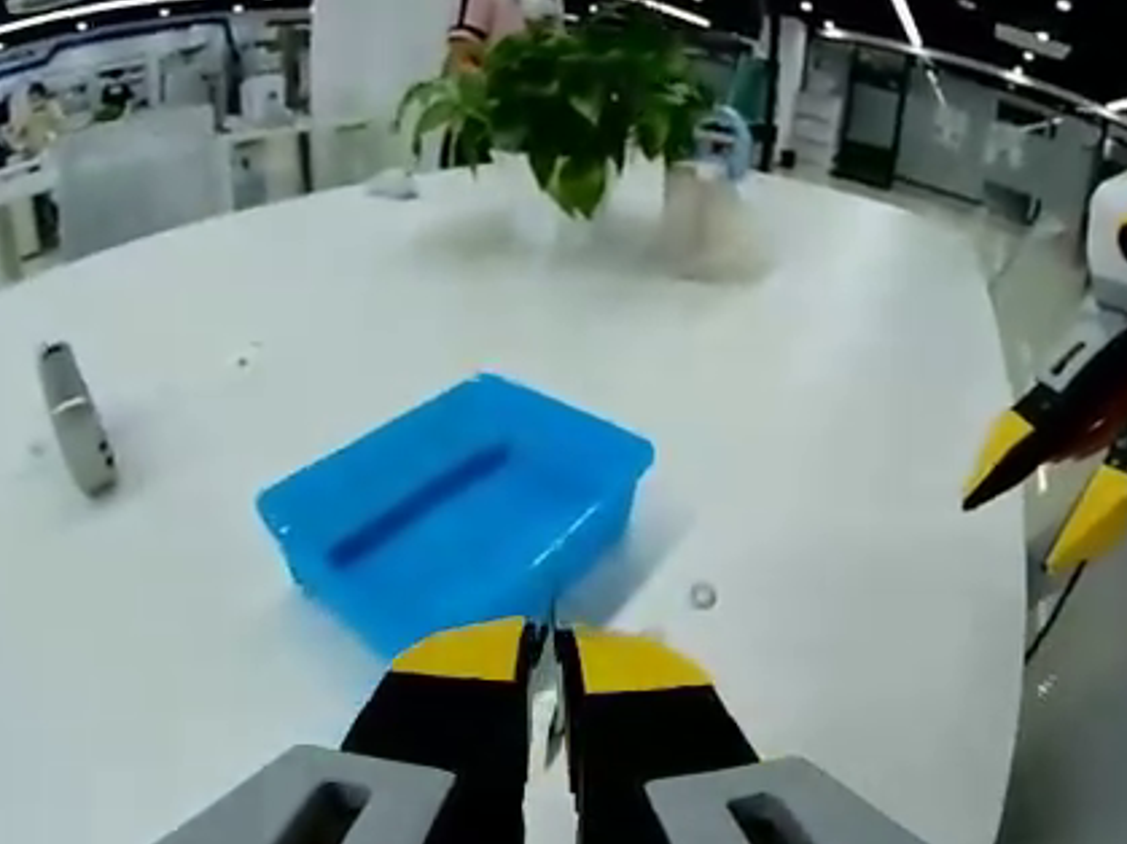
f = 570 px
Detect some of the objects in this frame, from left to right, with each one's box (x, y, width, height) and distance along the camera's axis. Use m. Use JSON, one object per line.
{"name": "gray handheld device", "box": [38, 341, 80, 156], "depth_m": 0.257}
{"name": "blue plastic tray", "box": [258, 374, 396, 285], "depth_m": 0.323}
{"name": "green potted plant", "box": [395, 8, 318, 210], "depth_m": 0.569}

